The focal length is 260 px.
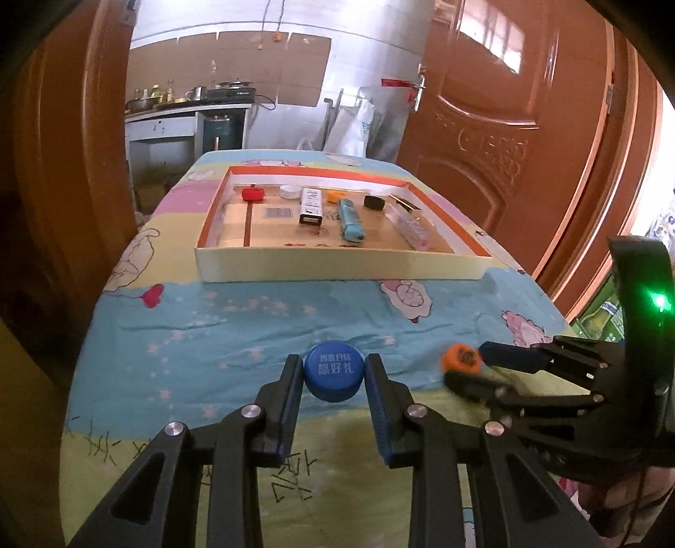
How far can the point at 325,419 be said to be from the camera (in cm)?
13.4

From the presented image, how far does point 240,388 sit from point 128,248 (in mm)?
195

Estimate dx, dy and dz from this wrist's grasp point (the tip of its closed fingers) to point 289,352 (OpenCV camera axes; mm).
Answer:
(-30, 2, 32)

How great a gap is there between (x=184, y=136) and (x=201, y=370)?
1.818 meters

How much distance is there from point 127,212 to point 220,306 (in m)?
0.175

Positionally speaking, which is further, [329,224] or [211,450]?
[329,224]

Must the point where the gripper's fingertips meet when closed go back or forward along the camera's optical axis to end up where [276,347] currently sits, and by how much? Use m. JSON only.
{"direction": "forward", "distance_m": 0.032}

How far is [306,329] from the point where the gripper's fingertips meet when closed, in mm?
53

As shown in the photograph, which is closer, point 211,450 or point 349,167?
point 211,450

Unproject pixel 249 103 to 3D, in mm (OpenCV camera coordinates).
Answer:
(-500, -1116, 1150)

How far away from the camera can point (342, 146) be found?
1.349 meters

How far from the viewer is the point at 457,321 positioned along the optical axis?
213 mm

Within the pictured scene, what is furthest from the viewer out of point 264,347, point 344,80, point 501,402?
point 344,80

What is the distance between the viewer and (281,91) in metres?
1.524

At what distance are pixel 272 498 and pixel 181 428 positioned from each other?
6.6 cm

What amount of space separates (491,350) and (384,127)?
1745mm

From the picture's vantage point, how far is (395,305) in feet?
0.701

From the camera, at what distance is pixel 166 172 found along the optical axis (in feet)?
4.715

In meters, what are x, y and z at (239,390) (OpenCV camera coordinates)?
(-0.055, 0.055, 0.134)

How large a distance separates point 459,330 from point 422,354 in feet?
0.168

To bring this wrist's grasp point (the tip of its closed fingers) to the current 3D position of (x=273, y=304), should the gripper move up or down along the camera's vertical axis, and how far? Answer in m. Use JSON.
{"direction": "up", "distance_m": 0.028}

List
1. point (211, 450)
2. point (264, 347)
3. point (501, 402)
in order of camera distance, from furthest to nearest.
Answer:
point (264, 347) → point (501, 402) → point (211, 450)

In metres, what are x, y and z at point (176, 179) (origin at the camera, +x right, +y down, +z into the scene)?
(-1.103, -0.799, 1.423)

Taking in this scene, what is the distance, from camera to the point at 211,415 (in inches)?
4.69

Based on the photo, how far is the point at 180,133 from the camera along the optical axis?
3.849 ft

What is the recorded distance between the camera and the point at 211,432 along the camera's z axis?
70 millimetres

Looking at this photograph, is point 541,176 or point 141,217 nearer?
point 541,176
